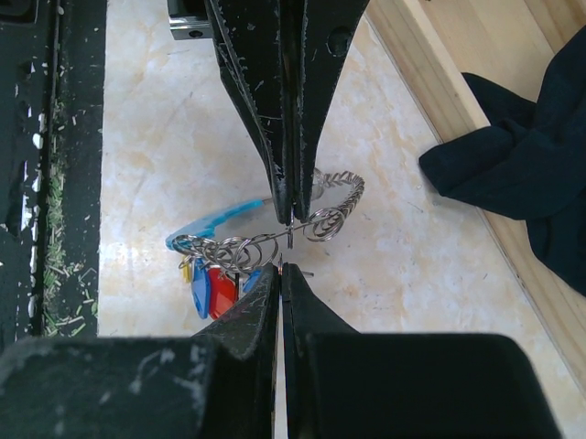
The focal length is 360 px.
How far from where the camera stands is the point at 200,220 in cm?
29.4

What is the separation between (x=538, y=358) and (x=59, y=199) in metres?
0.478

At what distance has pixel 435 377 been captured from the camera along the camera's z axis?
1.56 inches

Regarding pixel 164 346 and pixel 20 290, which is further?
pixel 20 290

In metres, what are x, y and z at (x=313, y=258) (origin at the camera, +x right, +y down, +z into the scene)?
(0.018, 0.032, 0.320)

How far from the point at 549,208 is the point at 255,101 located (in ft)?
0.989

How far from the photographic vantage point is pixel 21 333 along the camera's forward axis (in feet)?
0.820

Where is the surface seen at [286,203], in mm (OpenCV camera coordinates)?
(-3, -8, 152)

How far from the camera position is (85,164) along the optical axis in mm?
295

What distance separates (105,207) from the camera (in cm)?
28.0

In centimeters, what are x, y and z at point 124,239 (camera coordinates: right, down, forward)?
(-13.2, 1.3, 28.1)

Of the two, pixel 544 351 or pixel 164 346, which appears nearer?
pixel 164 346

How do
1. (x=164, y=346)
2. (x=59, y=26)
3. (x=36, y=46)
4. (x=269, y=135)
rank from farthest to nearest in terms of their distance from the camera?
1. (x=59, y=26)
2. (x=36, y=46)
3. (x=269, y=135)
4. (x=164, y=346)

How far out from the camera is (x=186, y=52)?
0.319 meters

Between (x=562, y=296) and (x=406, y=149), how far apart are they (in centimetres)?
20.4

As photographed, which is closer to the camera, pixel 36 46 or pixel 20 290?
pixel 20 290

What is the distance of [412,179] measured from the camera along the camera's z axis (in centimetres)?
36.1

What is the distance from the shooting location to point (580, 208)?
32.1 cm

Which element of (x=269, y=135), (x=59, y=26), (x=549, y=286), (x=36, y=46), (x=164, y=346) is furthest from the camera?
(x=549, y=286)

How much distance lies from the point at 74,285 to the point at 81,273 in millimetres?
10

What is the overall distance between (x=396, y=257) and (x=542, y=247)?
0.130 m

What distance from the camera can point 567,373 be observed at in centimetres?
37.5

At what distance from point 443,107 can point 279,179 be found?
274mm
